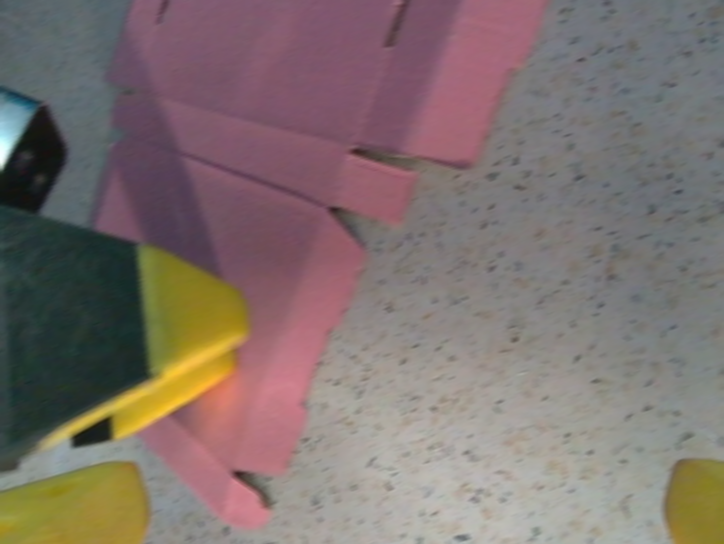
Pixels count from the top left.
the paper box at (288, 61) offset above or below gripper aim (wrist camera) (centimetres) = up 6.1
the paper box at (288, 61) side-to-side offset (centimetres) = left 5.7
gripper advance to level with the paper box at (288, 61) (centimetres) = 22.1
